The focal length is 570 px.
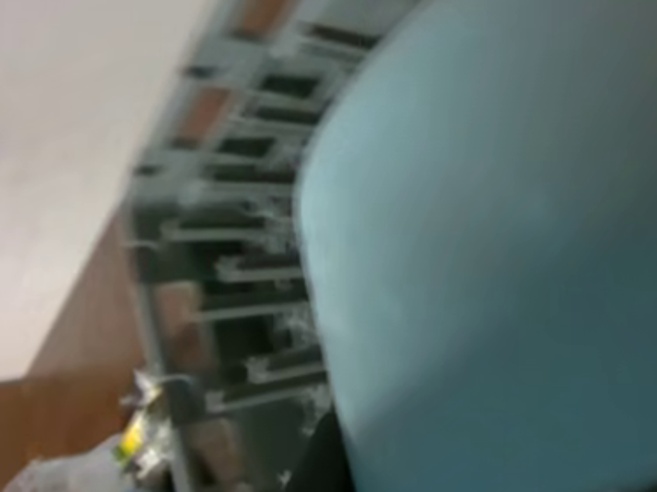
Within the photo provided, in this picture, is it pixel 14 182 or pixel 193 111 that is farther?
pixel 14 182

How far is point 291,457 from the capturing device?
1.214ft

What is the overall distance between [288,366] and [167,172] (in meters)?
0.154

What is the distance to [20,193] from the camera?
25.24 inches

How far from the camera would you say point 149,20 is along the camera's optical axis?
0.470 m

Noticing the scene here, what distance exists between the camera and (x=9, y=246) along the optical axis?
2.428 feet

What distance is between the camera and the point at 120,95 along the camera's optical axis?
54.1cm

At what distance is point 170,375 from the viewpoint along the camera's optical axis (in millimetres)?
355

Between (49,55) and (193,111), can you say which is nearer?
(193,111)

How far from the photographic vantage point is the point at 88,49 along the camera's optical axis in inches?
18.95

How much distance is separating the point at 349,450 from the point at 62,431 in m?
1.085

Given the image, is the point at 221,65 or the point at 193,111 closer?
the point at 221,65

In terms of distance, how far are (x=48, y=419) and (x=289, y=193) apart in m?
0.950

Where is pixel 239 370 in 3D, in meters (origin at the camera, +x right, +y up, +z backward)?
(-0.059, -0.082, -0.379)

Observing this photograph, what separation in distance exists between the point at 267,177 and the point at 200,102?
91 mm

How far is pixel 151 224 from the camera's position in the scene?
398mm

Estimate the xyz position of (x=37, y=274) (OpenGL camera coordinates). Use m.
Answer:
(-0.420, -0.041, -0.838)
